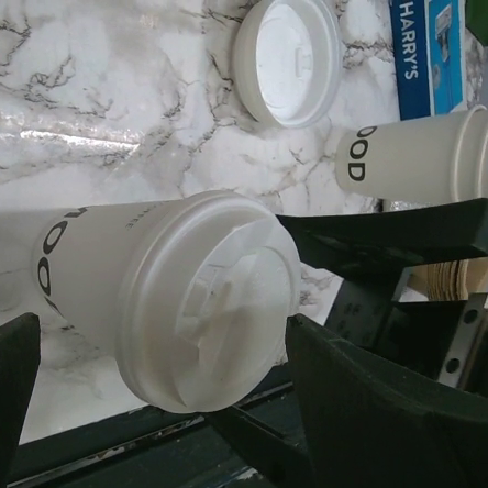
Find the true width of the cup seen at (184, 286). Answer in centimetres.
10.0 cm.
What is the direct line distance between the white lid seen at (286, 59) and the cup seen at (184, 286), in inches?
9.6 in.
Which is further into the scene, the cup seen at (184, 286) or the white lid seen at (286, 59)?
The white lid.
